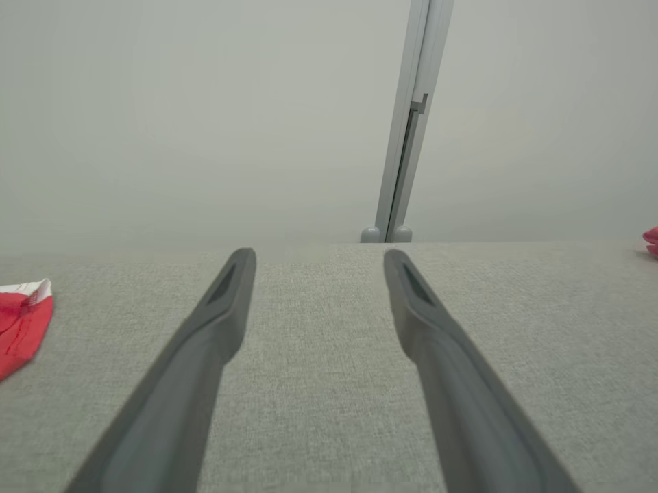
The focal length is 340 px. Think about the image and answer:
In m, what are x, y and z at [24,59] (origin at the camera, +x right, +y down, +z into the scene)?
(-0.448, -0.276, 0.459)

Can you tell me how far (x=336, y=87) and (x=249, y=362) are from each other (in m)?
0.470

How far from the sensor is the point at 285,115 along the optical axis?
0.554 meters

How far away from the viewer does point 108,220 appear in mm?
606

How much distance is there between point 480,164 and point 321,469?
0.636m

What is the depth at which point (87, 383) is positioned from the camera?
200mm

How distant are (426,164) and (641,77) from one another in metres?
0.434

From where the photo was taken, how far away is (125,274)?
0.307m

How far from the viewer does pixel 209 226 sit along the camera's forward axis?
25.18 inches

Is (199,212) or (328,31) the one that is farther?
(199,212)

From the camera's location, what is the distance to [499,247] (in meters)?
0.406

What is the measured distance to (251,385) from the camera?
0.679 feet

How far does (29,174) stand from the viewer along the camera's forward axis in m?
0.545

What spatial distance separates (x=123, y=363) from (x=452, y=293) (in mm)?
263

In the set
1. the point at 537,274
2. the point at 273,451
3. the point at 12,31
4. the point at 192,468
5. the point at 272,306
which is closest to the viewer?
the point at 192,468

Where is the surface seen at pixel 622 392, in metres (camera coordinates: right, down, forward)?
(0.194, 0.097, 0.217)

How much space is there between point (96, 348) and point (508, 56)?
0.694 meters

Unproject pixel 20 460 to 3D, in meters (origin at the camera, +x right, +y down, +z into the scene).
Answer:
(-0.154, 0.107, 0.160)

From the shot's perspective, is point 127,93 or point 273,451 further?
point 127,93

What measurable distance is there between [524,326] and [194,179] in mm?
542

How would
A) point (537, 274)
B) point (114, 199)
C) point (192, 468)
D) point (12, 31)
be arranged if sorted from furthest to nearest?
point (114, 199) > point (12, 31) > point (537, 274) > point (192, 468)

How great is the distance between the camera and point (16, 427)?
0.173 meters

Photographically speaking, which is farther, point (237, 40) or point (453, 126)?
point (453, 126)
